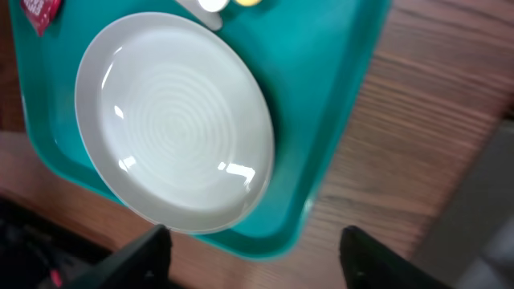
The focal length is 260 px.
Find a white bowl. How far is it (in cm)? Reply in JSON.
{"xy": [173, 120], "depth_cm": 23.0}
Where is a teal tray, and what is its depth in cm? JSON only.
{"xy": [302, 41], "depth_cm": 17.8}
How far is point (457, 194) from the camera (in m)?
0.179
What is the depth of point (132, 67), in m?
0.227
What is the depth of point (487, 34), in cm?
14.8
